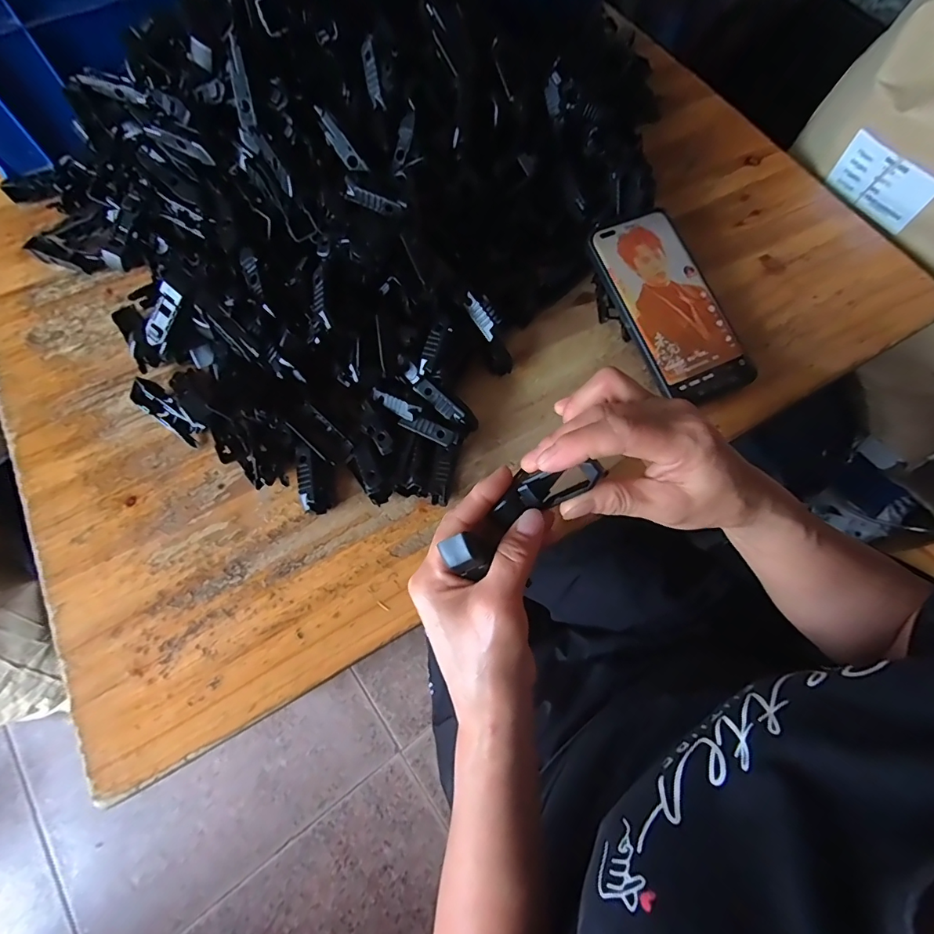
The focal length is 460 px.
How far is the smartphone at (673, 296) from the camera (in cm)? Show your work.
Edges: (618, 224), (717, 396)
Physical size parallel to the image plane ~ 16.0 cm
Size in pixels = sqrt((717 - 618)**2 + (396 - 224)**2) = 198 px
Distance from the camera = focal length * physical size / size in pixels = 460 * 16.0 / 198 = 37.2 cm
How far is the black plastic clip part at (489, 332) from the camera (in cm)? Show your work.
Edges: (469, 290), (502, 375)
Physical size parallel to the image plane ~ 7.0 cm
Size in pixels = sqrt((502 - 469)**2 + (375 - 290)**2) = 91 px
Distance from the camera = focal length * physical size / size in pixels = 460 * 7.0 / 91 = 35.4 cm
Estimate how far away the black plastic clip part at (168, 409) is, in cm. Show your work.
Edges: (133, 383), (200, 434)
Physical size parallel to the image plane ~ 6.3 cm
Size in pixels = sqrt((200 - 133)**2 + (434 - 383)**2) = 84 px
Distance from the camera = focal length * physical size / size in pixels = 460 * 6.3 / 84 = 34.5 cm
